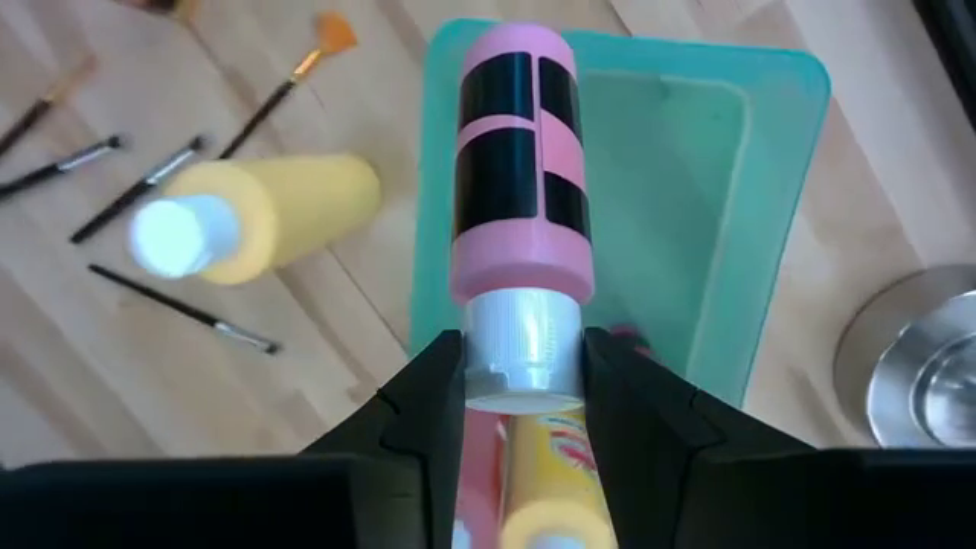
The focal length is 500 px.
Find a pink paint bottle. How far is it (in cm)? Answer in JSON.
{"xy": [520, 250], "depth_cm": 10.1}
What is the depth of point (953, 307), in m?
0.271
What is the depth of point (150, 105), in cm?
32.5
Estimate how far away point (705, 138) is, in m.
0.294
